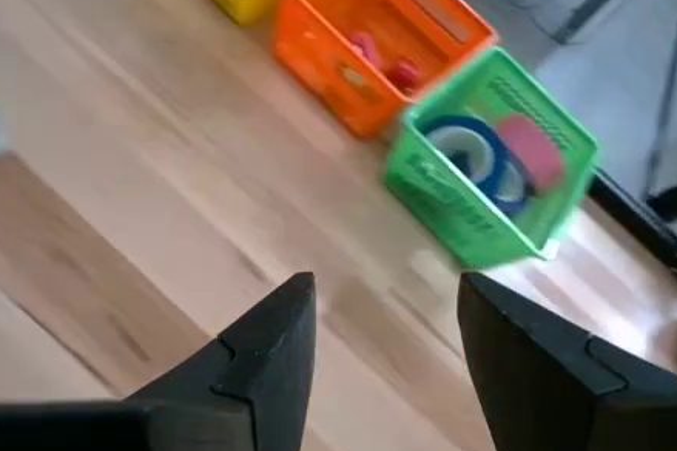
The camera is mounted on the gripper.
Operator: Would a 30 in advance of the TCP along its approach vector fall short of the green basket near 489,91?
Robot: No.
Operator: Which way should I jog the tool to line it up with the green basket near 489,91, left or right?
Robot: Right.
